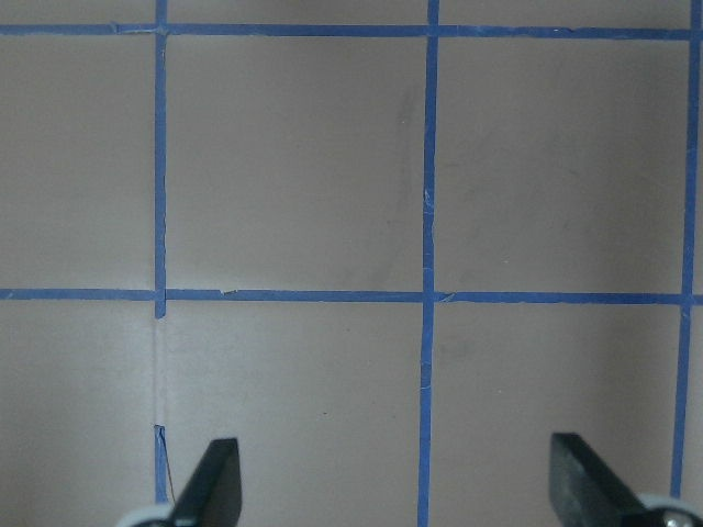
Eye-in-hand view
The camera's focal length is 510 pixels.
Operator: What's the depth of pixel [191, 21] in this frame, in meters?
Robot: 0.456 meters.
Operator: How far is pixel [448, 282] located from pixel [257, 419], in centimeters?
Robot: 21.9 centimeters.
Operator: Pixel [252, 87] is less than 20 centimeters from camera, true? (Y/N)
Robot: N.
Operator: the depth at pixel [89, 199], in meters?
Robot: 0.463 meters.
